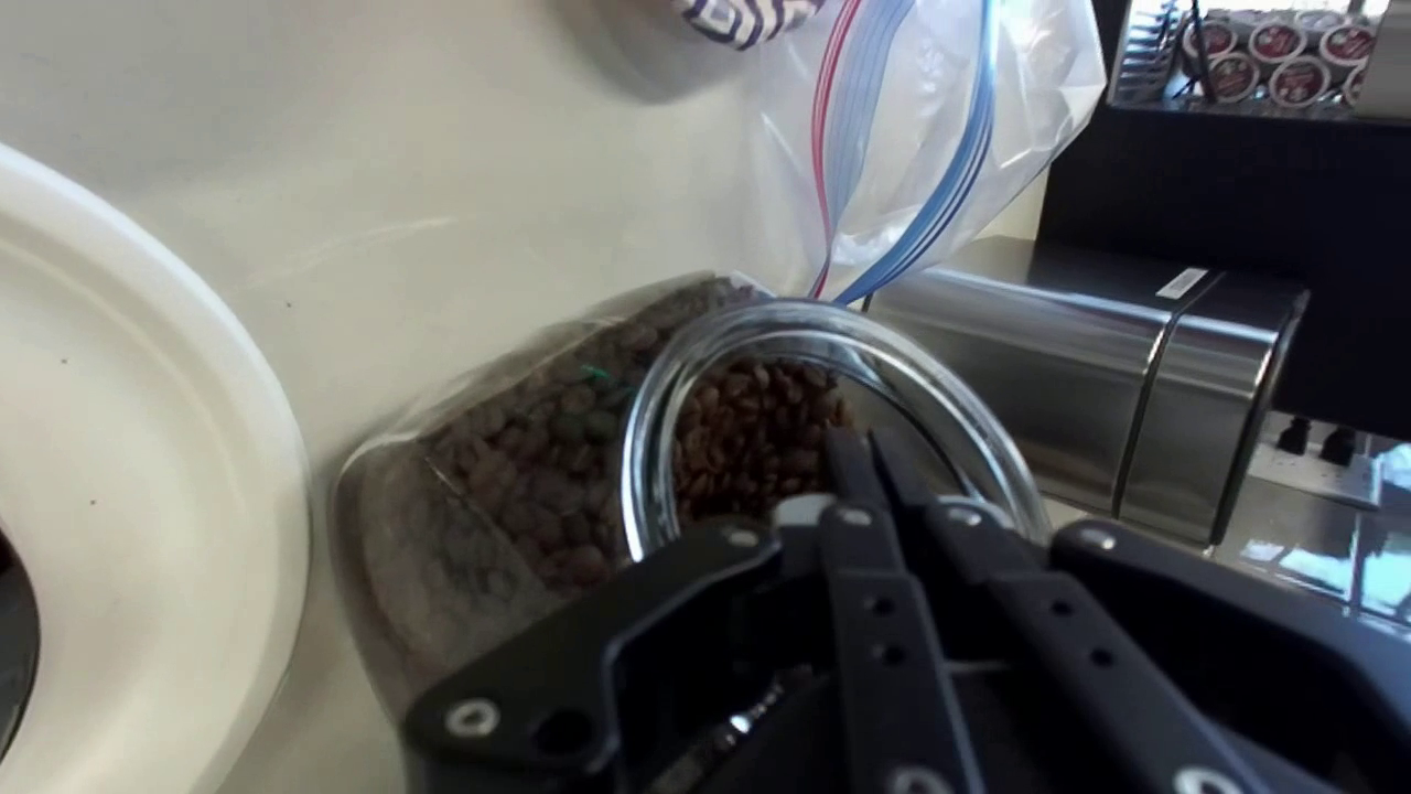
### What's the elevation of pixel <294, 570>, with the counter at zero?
2cm

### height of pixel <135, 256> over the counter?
2cm

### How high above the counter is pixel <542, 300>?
0cm

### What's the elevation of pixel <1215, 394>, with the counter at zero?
19cm

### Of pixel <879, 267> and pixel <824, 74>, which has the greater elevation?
Pixel <879, 267>

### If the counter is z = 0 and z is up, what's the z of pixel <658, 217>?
0cm

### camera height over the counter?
23cm

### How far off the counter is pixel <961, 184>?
9cm

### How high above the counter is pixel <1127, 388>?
15cm

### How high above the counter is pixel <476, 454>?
8cm

